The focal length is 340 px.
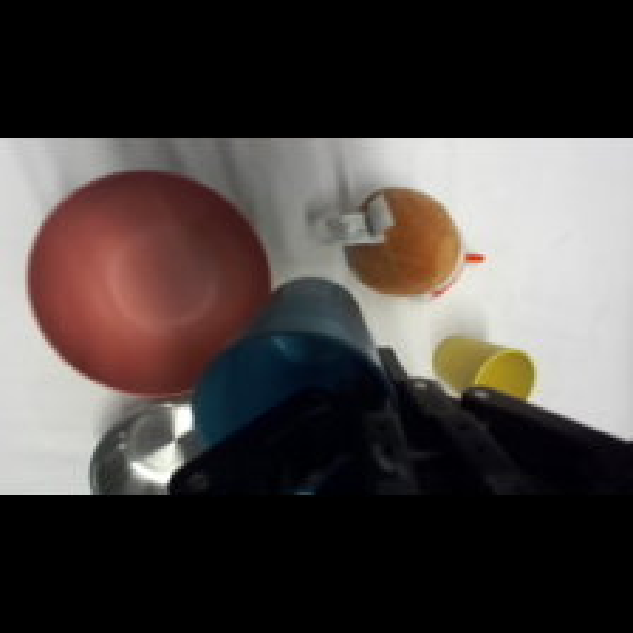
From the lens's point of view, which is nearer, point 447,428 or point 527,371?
point 447,428

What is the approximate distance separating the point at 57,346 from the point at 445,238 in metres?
0.328

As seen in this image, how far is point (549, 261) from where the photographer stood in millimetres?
440

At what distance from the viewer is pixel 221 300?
0.328 m

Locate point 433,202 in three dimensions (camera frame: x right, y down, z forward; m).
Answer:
(0.106, -0.108, 0.311)

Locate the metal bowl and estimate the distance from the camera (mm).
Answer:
[145, 450], 351 mm

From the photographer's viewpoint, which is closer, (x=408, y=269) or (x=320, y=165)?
(x=408, y=269)

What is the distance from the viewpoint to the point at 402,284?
31.0cm

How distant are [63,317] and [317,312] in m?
0.249

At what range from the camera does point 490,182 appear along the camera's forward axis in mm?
389

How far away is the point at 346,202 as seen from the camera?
35.0 centimetres

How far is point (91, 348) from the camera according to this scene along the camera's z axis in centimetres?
28.3

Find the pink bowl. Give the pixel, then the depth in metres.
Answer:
(145, 278), 0.312 metres

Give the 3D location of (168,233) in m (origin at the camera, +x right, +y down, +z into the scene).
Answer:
(-0.134, -0.079, 0.307)

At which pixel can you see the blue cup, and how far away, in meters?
(284,368), 0.189 meters

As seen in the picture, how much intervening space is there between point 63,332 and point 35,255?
6.2 centimetres

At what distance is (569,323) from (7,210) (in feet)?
2.097

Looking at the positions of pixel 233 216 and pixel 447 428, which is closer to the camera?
pixel 447 428

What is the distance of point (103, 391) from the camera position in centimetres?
33.0

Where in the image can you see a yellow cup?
(484, 365)

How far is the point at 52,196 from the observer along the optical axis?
0.925ft
